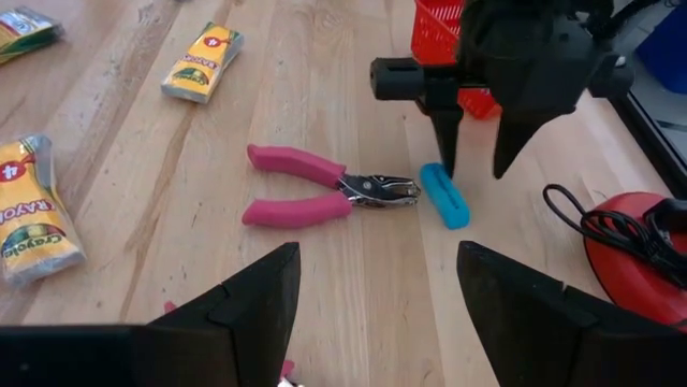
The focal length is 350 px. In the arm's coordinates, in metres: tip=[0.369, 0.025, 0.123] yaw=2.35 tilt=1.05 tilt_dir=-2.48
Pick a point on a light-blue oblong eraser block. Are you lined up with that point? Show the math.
Light-blue oblong eraser block: pixel (444, 194)
Spot straight below the gripper: (324, 357)
Gap right in the picture ≈ 0.090 m
Gap up in the picture ≈ 0.124 m
Picture right, in the arm's axes = (cos(yaw), sin(yaw)) = (cos(2.35), sin(2.35)) = (-0.703, 0.711)
Picture up, in the arm's axes = (-sin(yaw), cos(yaw)) = (-0.711, -0.703)
Move = gap right * picture right + gap up * picture up = 0.090 * (-0.703, 0.711) + 0.124 * (-0.711, -0.703) = (-0.151, -0.023) m
Goal = tip + move = (0.369, 0.025) + (-0.151, -0.023) = (0.218, 0.002) m
Length of the move = sqrt((-0.151)^2 + (-0.023)^2) = 0.153 m
Lined up (within 0.02 m)? 0.153 >= 0.02, so no
